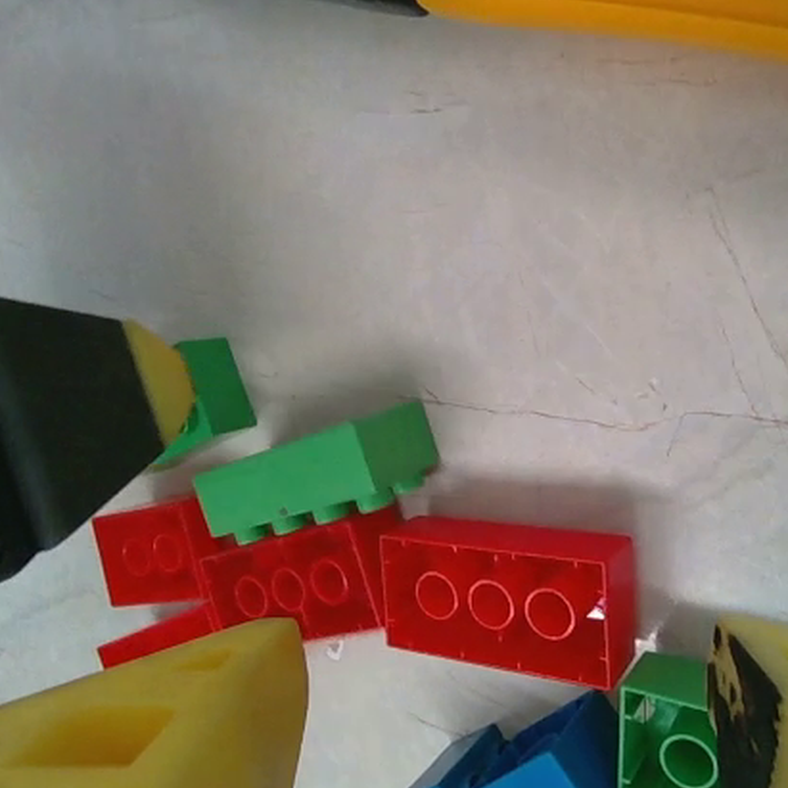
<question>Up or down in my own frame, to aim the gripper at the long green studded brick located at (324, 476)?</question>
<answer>down</answer>
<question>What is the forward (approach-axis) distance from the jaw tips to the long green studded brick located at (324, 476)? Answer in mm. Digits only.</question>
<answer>96</answer>
